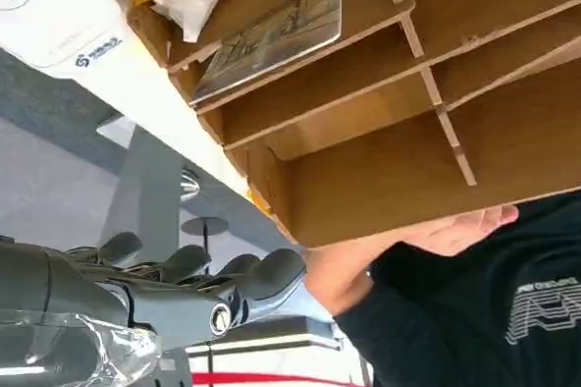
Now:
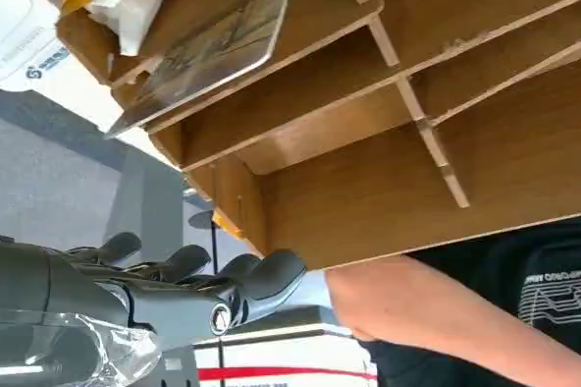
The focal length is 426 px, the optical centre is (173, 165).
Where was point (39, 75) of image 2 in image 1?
[87, 63]
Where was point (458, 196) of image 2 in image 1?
[467, 174]
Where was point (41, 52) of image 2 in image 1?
[93, 42]
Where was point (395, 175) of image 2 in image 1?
[409, 159]
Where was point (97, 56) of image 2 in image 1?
[159, 42]
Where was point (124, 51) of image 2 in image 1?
[186, 38]
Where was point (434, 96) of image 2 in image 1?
[450, 85]
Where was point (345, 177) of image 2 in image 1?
[364, 161]
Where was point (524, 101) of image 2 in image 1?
[523, 96]
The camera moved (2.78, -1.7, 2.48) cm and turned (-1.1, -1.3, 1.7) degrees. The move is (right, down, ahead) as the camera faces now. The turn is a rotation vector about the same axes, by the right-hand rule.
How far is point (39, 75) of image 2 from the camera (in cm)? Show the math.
Same point in image 1: (87, 63)
Lens distortion: small
Without the rotation = (87, 63) rotated by (1.1, 1.3, -1.7) degrees = (94, 57)
Parallax in x = 94 − 39 = 55 px
Pixels from centre = 94 − 173 = -79 px
Depth = (focal length × move right − pixels from centre × move ahead) ÷ parallax = (426 × 2.78 − (-79) × 2.48) ÷ 55 = (1184.28 − (-195.92)) ÷ 55 = 1380.2 ÷ 55 = 25.1 cm
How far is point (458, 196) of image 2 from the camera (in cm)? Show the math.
Same point in image 1: (467, 174)
Lens distortion: small
Without the rotation = (467, 174) rotated by (1.1, 1.3, -1.7) degrees = (482, 157)
Parallax in y = 157 − 196 = -39 px
Pixels from centre = 157 − 165 = -8 px
Depth = (focal length × move down − pixels from centre × move ahead) ÷ parallax = (426 × (-1.7) − (-8) × 2.48) ÷ (-39) = (-724.2 − (-19.84)) ÷ (-39) = -704.36 ÷ (-39) = 18.1 cm
